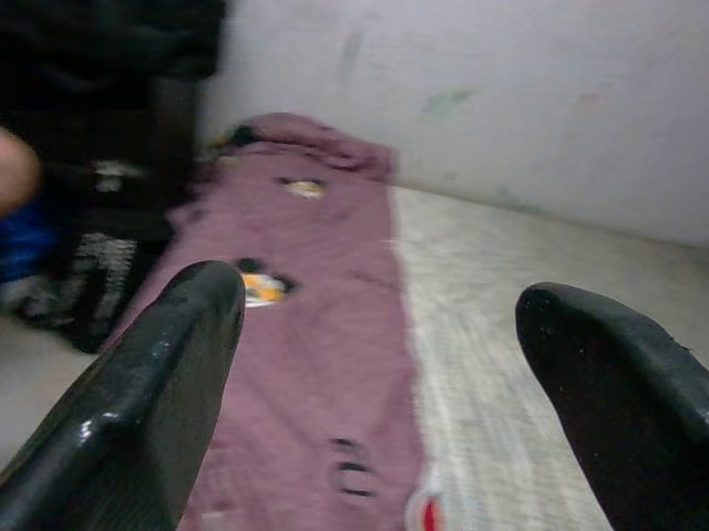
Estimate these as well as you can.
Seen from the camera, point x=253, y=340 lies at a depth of 62 cm.
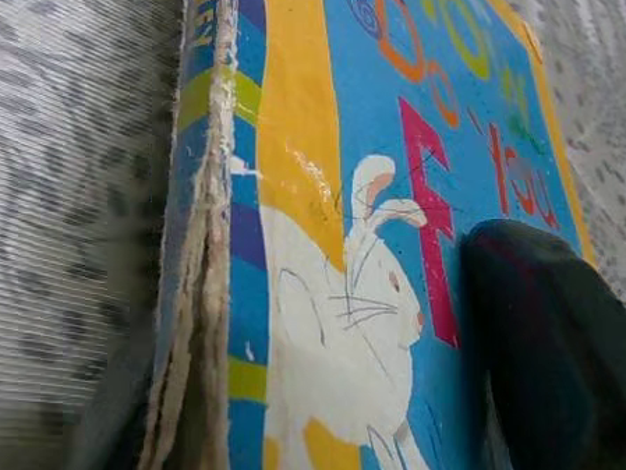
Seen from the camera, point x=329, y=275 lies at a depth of 7 cm.
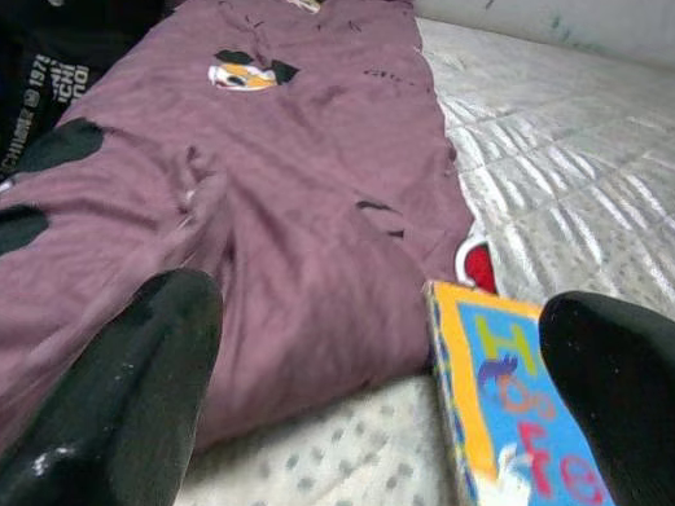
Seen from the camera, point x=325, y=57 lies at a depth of 78 cm.
